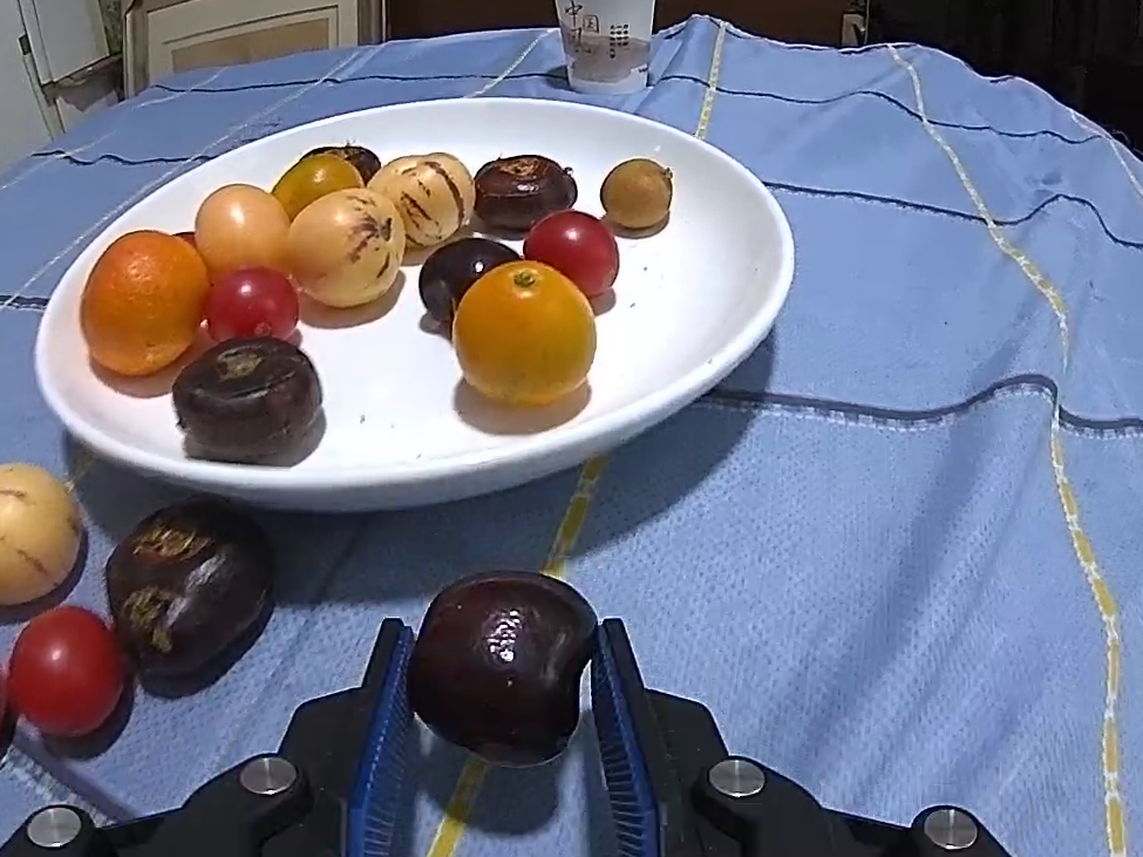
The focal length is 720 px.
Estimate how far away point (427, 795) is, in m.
0.132
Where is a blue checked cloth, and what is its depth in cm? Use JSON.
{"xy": [1038, 530], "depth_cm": 15.5}
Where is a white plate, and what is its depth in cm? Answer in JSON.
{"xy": [699, 292], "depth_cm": 22.6}
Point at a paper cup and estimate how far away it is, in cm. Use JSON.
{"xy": [607, 6], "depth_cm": 38.0}
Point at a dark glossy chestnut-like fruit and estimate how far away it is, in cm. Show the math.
Location: (503, 641)
Edge pixels: (480, 755), (518, 572)
Size in the image = sqrt((518 - 480)^2 + (755 - 572)^2) = 187 px
Real size: about 3.0 cm
Depth = focal length * real size / size in the image = 720 * 3.0 / 187 = 11.6 cm
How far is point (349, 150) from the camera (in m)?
0.295
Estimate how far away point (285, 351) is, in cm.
18.7
